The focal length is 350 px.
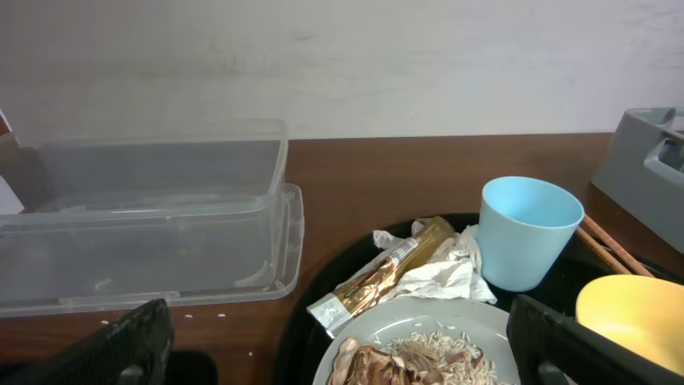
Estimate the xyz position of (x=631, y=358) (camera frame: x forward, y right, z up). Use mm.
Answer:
(61, 51, -29)

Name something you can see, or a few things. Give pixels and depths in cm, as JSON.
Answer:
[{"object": "blue cup", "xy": [530, 231], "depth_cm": 26.4}, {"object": "plate", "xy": [449, 319], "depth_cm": 27.4}, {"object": "wrappers", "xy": [378, 280], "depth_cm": 29.2}]

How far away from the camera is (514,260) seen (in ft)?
0.946

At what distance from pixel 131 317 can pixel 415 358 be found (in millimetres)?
220

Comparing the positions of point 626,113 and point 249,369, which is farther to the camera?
point 626,113

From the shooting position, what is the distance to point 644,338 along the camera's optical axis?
268 millimetres

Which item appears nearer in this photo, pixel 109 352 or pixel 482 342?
pixel 109 352

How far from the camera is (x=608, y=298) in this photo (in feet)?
0.885

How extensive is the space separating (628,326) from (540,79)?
45.9cm

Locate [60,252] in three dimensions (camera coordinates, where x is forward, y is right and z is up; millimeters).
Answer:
(281, -232, -48)

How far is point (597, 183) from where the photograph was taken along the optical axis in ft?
1.559

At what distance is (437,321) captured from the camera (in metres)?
0.272

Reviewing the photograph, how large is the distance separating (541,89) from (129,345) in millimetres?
694

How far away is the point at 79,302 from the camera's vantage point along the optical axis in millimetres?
307

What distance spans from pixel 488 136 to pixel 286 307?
0.498 m

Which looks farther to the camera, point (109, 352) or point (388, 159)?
point (388, 159)

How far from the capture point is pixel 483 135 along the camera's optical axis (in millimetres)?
638

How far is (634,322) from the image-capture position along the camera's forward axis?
271 mm
